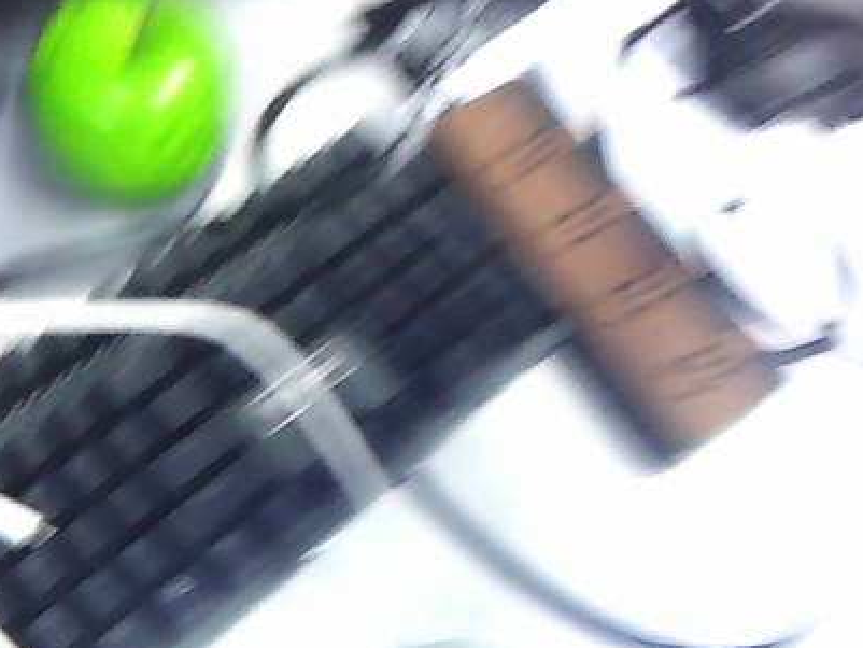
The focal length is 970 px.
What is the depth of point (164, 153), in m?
0.387
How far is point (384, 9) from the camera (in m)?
0.520
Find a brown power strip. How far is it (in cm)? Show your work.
Pixel: (687, 373)
Edge pixels: (482, 96), (724, 425)
Size in the image = √((724 - 482)² + (425 - 96)²) = 408 px
Real size ≈ 18.7 cm
Distance = focal length · real size / size in the image = 970 · 18.7 / 408 = 44.5 cm
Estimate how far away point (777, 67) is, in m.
0.503
